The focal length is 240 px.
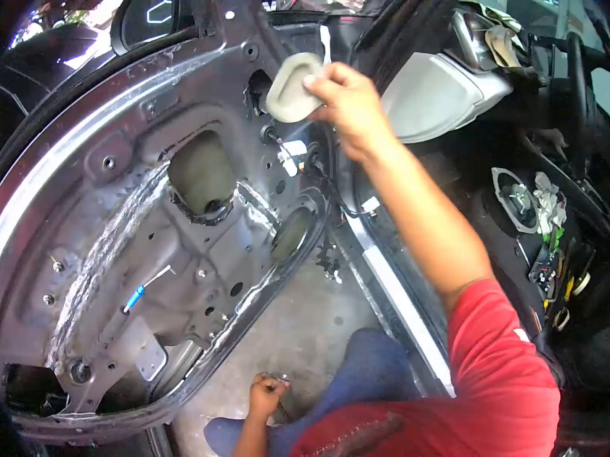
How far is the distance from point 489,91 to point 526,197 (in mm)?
316

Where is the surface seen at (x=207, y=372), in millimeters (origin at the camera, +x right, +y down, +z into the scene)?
(-275, 395, 520)

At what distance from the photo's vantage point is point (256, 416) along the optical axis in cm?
45.5

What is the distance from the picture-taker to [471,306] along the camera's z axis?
0.233 m

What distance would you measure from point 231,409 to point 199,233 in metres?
0.966

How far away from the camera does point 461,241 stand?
0.880 ft

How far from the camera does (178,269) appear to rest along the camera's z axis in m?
0.298

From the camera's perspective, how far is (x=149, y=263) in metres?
0.252

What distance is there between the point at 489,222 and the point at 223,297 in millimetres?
644

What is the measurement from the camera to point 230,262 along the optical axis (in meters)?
0.429

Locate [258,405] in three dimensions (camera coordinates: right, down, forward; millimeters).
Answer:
(-130, 468, 483)

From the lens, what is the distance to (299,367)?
87.7 centimetres

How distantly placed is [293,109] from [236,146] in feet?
0.341

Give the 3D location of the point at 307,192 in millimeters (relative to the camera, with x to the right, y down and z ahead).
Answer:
(6, -84, 543)

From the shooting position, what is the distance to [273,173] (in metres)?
0.391

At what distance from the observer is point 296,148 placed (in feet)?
1.090
